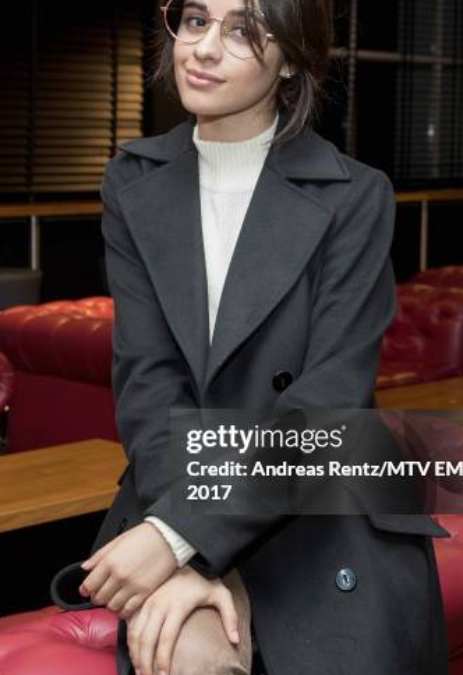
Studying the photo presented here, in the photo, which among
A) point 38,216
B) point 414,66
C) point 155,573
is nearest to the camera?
point 155,573

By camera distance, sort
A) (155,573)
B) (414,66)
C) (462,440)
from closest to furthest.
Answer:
(155,573) < (462,440) < (414,66)

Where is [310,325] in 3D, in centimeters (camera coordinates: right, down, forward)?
(10, -2, 178)

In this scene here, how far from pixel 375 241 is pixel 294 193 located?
0.13 m

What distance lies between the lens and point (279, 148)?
1876 mm

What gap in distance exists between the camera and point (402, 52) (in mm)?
10843

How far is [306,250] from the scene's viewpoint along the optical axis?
5.81 feet

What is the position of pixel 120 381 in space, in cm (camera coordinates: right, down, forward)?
(-15, 6, 183)

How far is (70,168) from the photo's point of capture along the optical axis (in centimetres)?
882

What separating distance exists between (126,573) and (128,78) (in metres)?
7.74

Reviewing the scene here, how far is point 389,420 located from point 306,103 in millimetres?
842

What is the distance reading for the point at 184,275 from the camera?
1.79m

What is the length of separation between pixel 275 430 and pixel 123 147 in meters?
0.48

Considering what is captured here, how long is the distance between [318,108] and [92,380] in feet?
11.4

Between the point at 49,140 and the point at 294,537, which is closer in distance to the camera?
the point at 294,537

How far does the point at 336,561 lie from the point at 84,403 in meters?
3.71

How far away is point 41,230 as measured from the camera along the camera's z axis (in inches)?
339

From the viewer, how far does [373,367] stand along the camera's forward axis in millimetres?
1760

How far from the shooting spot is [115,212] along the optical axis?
74.5 inches

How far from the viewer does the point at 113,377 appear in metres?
1.86

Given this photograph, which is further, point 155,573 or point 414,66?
point 414,66

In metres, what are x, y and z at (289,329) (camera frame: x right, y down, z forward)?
(0.07, -0.01, 1.77)
